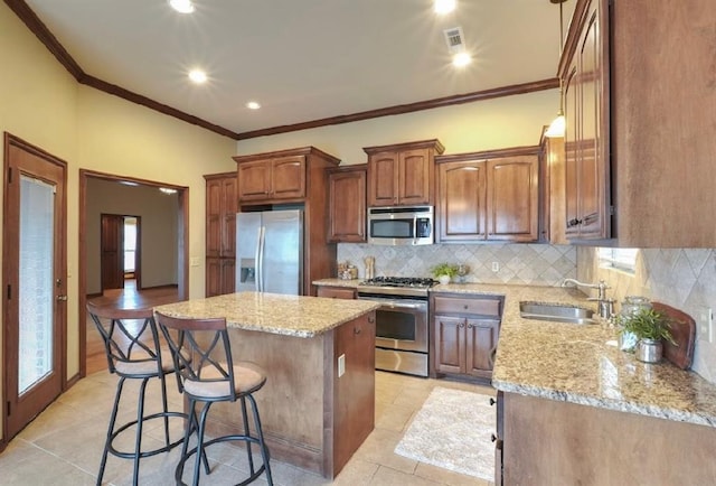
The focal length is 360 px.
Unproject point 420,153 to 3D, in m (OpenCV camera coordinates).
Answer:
(0.70, -1.00, 4.00)

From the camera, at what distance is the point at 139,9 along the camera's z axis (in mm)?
2645

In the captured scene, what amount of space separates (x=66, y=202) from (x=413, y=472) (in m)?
3.90

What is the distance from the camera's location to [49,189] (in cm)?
318

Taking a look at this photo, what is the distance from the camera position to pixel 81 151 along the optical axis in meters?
3.68

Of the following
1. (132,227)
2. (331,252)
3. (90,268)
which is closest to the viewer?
(331,252)

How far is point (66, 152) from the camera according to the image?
135 inches

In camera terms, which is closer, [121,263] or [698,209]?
[698,209]

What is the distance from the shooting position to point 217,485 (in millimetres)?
2104

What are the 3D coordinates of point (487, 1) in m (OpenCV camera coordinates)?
(0.92, -1.72, 2.55)

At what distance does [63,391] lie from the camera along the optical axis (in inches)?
132

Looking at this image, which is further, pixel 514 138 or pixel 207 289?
pixel 207 289

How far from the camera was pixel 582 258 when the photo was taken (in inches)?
136

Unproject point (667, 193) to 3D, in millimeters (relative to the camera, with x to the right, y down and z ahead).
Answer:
(907, -146, 1047)

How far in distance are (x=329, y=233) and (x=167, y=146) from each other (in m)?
2.38

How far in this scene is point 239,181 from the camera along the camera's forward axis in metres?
4.75

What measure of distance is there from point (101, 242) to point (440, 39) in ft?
31.1

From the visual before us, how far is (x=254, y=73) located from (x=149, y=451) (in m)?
3.36

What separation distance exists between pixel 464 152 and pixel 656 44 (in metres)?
3.03

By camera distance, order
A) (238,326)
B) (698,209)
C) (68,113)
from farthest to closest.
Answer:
(68,113) > (238,326) > (698,209)

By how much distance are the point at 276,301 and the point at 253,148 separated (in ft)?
11.9

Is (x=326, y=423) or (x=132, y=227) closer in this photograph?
(x=326, y=423)

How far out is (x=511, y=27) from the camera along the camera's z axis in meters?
2.87
